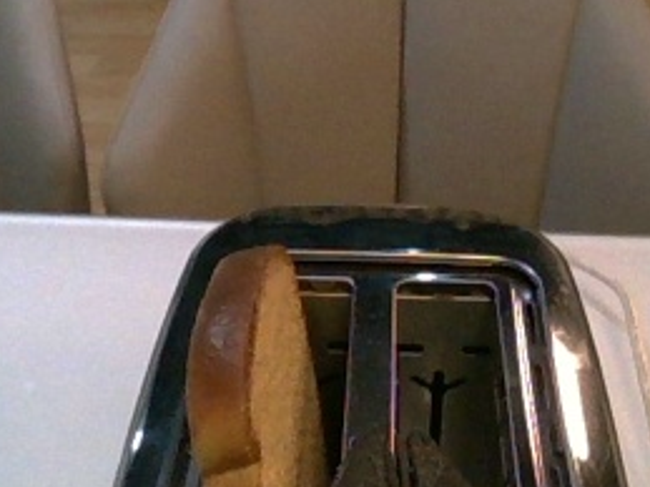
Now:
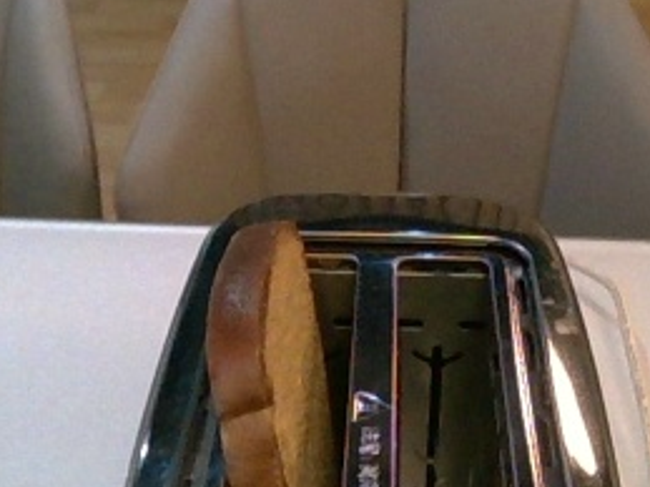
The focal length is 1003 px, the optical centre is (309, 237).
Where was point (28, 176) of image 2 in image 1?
[14, 165]
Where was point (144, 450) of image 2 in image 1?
out of view
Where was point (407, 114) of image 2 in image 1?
[406, 100]
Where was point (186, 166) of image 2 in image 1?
[177, 156]
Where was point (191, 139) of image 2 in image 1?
[182, 127]
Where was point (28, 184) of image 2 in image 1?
[14, 173]
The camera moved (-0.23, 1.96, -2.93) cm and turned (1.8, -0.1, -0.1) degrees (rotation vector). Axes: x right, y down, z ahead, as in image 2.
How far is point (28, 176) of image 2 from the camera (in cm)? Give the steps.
Same point in image 1: (14, 165)
Lens distortion: small
Without the rotation = (14, 165) rotated by (-1.8, 0.1, 0.1) degrees = (17, 196)
Parallax in y = 196 − 176 = 20 px
Pixels from centre = 196 − 237 = -41 px
Depth = (focal length × move down − pixels from centre × move ahead) / parallax = (1003 × 1.96 − (-41) × (-2.93)) / 20 = (1965.88 − 120.13) / 20 = 1845.75 / 20 = 92.3 cm
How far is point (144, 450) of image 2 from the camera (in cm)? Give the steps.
Same point in image 1: out of view, so can't triangulate
Depth ≈ 32.0 cm
